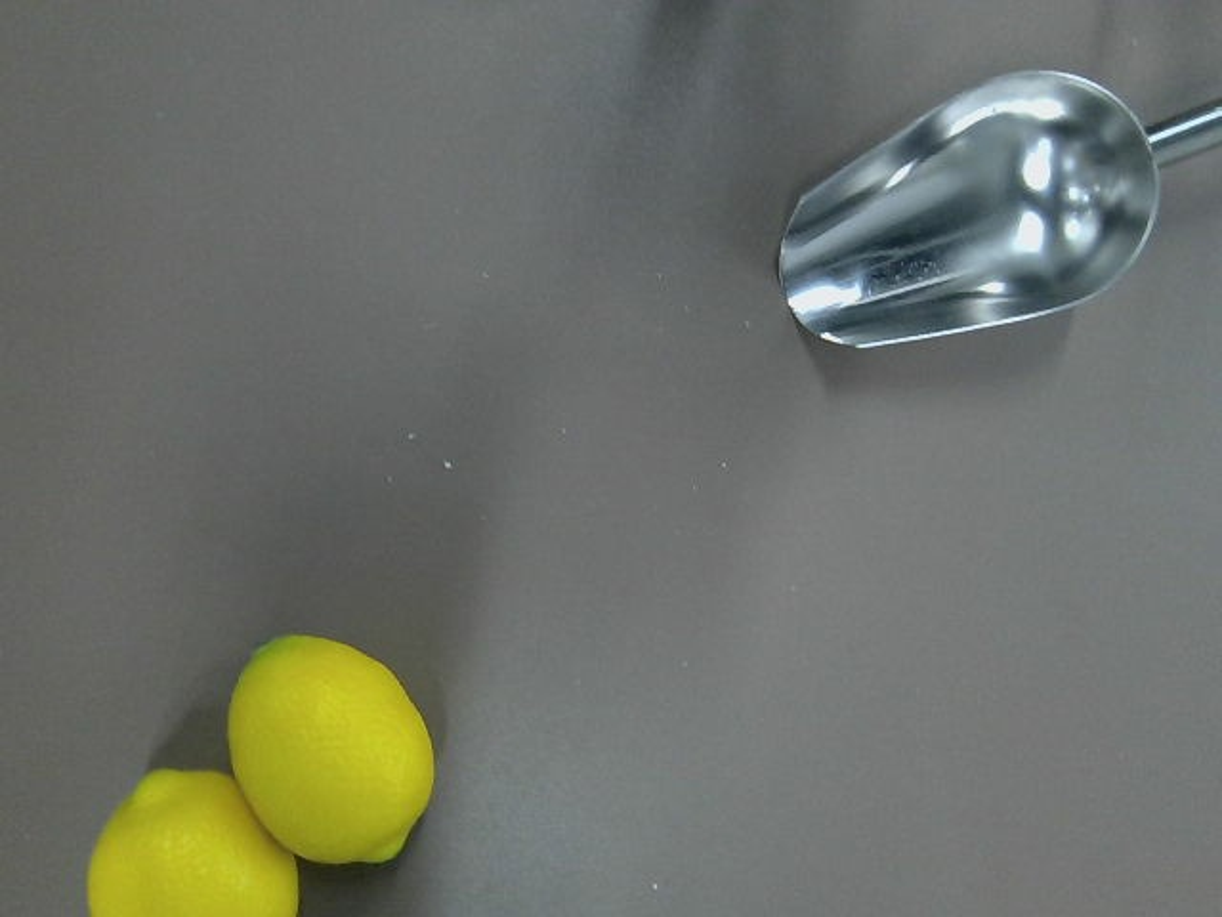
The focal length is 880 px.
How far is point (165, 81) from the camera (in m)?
0.376
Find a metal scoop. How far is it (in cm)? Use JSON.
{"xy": [972, 213], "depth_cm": 37.6}
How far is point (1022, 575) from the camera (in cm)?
39.6
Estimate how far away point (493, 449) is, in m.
0.381
